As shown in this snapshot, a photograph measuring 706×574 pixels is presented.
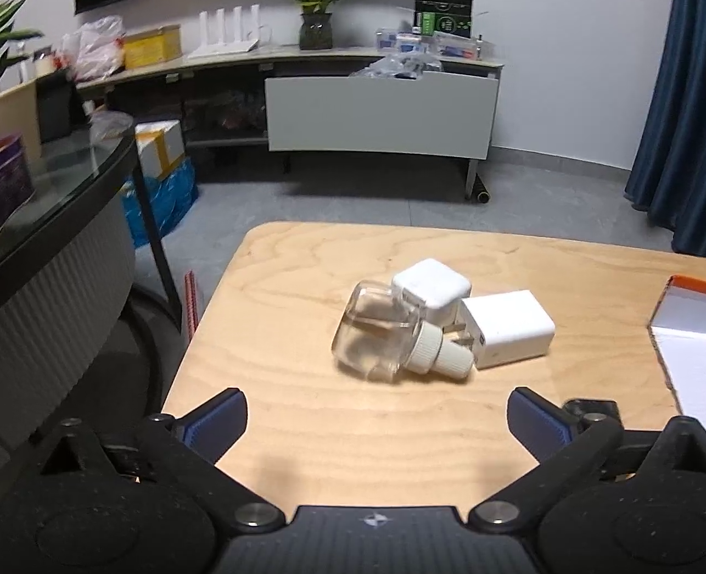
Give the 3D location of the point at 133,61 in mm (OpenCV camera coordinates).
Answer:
(-758, -766, 1096)

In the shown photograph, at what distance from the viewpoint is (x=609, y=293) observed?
0.283m

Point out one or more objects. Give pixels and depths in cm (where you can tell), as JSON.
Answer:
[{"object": "wooden table", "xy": [325, 264], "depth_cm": 30.9}, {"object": "TV stand", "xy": [380, 109], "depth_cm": 96.1}, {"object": "glass-topped counter", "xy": [51, 193]}, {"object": "small white charger", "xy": [432, 288], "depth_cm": 24.3}, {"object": "larger white charger", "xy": [509, 327], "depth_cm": 22.0}, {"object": "white cap", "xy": [425, 351], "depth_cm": 20.8}]

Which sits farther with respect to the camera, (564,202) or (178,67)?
(564,202)

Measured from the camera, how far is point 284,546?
0.163 ft

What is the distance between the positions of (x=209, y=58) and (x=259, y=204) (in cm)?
50.1

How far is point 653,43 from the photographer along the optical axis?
3.442 feet

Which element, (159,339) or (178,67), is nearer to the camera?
(159,339)

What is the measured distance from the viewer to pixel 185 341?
2.419 feet

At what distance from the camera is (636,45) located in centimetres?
108.0

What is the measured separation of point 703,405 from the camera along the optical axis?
18.8 cm

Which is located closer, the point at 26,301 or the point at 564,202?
the point at 26,301

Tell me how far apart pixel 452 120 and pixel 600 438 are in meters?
1.021

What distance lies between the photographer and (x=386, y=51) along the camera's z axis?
40.05 inches

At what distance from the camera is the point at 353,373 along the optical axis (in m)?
0.226

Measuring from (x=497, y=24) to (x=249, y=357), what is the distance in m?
1.453

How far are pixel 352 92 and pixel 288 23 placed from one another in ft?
1.749

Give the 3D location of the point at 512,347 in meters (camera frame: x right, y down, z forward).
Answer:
(0.091, 0.035, 0.221)
